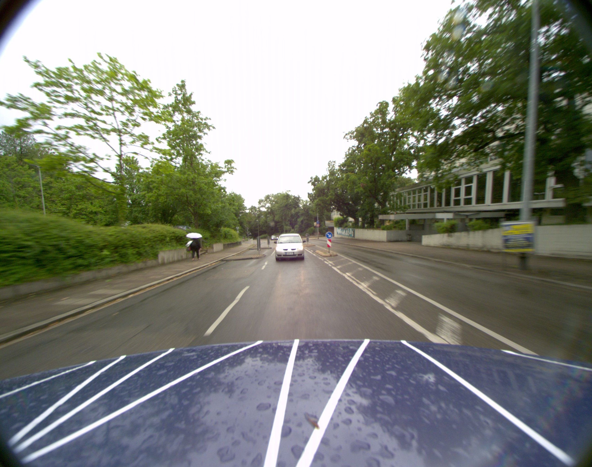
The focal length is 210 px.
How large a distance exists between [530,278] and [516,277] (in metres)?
0.26

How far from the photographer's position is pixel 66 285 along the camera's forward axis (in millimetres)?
6196

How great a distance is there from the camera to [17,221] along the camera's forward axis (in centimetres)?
582

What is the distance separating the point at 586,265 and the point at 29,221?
17.6 m

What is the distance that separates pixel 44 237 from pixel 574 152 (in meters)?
18.4

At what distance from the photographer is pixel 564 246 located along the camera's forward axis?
7.83 meters

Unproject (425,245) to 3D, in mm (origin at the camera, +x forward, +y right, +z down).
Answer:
(15688, 9710, 762)

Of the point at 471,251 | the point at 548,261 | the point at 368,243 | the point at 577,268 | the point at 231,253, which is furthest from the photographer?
the point at 368,243

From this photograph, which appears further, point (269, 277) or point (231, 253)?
point (231, 253)

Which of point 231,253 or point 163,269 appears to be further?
point 231,253

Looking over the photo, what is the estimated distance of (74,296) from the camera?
5.84 meters

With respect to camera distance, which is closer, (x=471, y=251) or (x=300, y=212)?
(x=471, y=251)

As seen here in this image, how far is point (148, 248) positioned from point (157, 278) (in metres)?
3.18

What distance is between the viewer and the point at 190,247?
12.6 meters

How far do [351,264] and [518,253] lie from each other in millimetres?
5518

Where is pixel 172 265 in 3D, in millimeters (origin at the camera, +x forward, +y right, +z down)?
(11559, -6930, 1665)

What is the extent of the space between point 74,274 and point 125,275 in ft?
6.14

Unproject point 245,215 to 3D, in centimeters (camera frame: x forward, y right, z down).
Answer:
(7579, -1893, -749)

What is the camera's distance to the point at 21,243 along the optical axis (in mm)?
5520

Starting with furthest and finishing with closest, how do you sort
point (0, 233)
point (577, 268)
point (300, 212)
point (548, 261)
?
point (300, 212), point (548, 261), point (577, 268), point (0, 233)

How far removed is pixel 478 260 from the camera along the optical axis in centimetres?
892

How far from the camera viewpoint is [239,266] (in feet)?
36.9

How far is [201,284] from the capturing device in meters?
7.41
